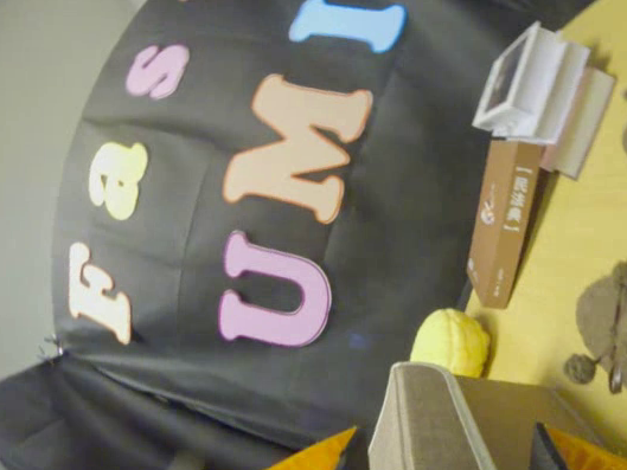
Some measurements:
please estimate depth for the spot at 140,253
Use a full sentence.
Answer:
Looking through the camera, the spot at 140,253 is about 111.4 centimeters away.
the depth at the spot at 203,319? Use a full sentence.
Answer:
The spot at 203,319 appears at a camera distance of 108.3 centimeters.
Need depth of the spot at 251,384 from the camera. Use a full sentence.
Answer:
Looking through the camera, the spot at 251,384 is about 106.8 centimeters away.
camera to the spot at 424,128 distance pls
Use a full sentence.
Answer:
The estimated depth of the spot at 424,128 from the camera is 90.4 centimeters.
From where this photo was taken, how far away is the spot at 179,69? Use a full sentence.
Answer:
Seen from the camera, the spot at 179,69 lies at a depth of 104.9 centimeters.
What's the distance from my viewpoint to the spot at 242,78? Use a full sentence.
Answer:
The spot at 242,78 appears at a camera distance of 100.4 centimeters.
Work out how far the spot at 424,128 is from the spot at 241,192. Use a full sentence.
Answer:
From the spot at 424,128 to the spot at 241,192 it is 50.1 centimeters.
